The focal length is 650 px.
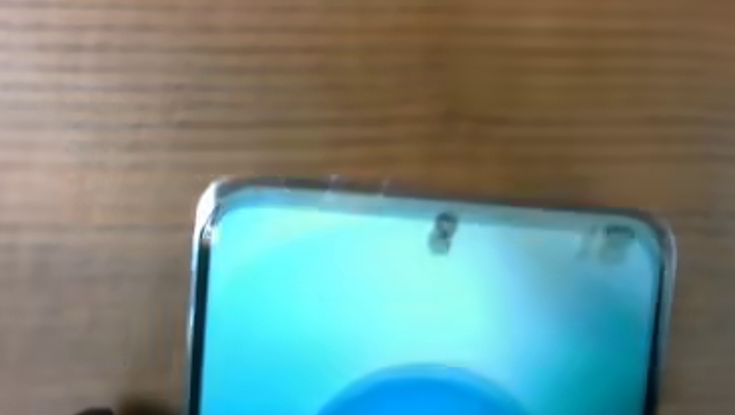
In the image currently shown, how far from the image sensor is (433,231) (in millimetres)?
101

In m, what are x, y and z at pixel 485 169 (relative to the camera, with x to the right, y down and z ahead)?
(0.020, -0.006, 0.105)

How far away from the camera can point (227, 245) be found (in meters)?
0.102

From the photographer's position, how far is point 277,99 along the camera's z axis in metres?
0.105

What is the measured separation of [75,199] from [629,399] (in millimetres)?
94

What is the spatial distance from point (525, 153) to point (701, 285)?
39 mm

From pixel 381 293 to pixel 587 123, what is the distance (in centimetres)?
4.4

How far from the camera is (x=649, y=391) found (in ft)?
0.343

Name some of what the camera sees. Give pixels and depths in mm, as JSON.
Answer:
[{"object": "phone", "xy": [431, 395], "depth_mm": 100}]

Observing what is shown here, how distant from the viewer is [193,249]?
0.106 m

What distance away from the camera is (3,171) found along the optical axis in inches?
4.17

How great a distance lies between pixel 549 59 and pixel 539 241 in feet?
0.100

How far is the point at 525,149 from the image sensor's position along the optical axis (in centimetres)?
10.5

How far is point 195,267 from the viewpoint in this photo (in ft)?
0.346

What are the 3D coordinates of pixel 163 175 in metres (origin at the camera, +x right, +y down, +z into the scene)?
(-0.031, -0.005, 0.106)
